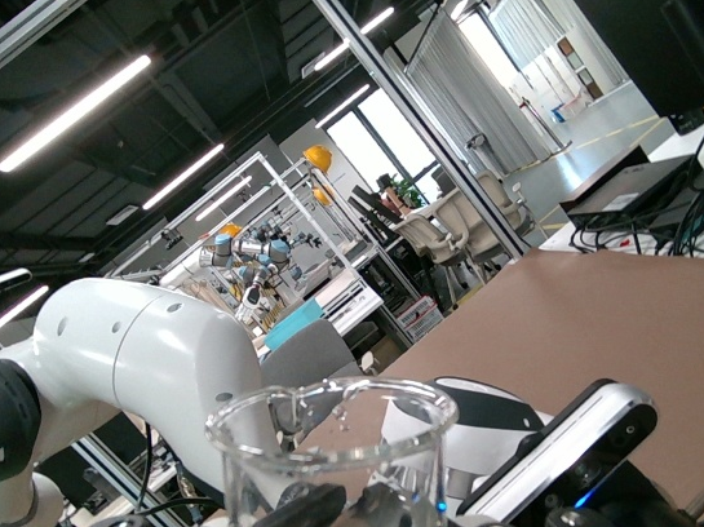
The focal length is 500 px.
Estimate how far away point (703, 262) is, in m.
0.717
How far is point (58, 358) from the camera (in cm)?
38.7
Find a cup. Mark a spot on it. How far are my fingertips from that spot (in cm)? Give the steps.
Where the fingertips would meet: at (359, 484), depth ≈ 16.4 cm
Cup: at (339, 519), depth ≈ 9.1 cm
Forward = object depth - fingertip depth = 9.1 - 16.4 = -7.3 cm
Right of the fingertips ≈ 0.1 cm
Down from the fingertips ≈ -2.0 cm
Distance = √(forward² + right² + down²) = √((-7.3)² + 0.1² + (-2.0)²) = 7.6 cm
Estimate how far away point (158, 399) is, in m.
0.348
